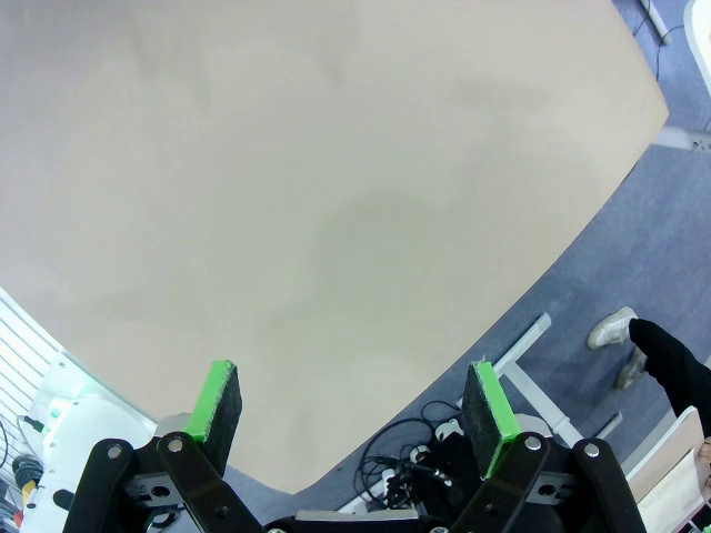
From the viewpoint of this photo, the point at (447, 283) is 339 mm away.
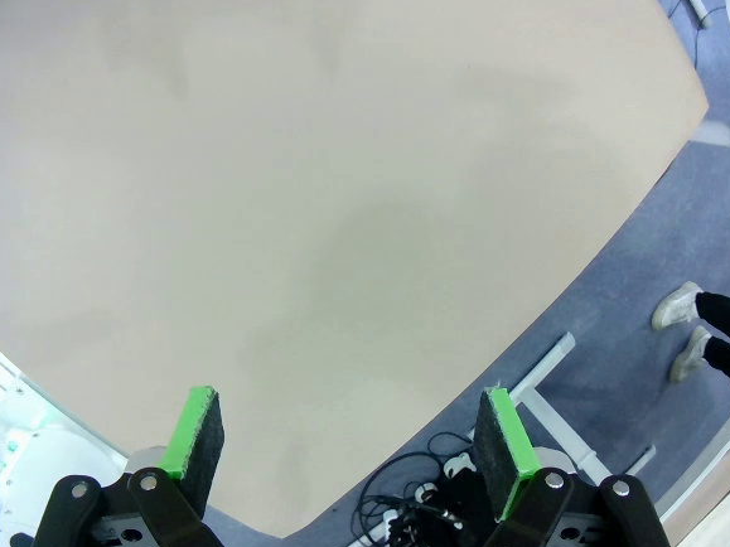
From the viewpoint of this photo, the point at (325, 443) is 356 mm away.
